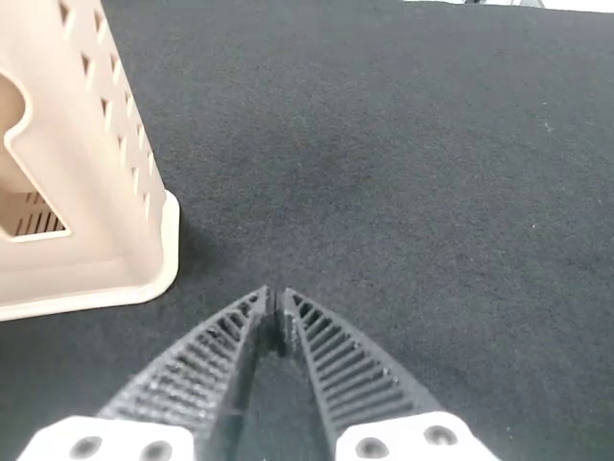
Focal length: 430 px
> How far into the scene is the point at [170, 340], counting from the camera?
19.4 cm
> Could you estimate how far the point at [18, 345] is from the camera?
19.6 cm
> Compare the depth of the point at [293, 29] and the point at [353, 152]; which is closer to the camera?
The point at [353, 152]
> Estimate how far the point at [293, 29] lies from the point at [528, 44] in the physical scene.
18.0 cm
> Depth reading at the point at [499, 57]?
32.1 cm
> Please report the distance between the lens and the point at [421, 271].
21.4 cm
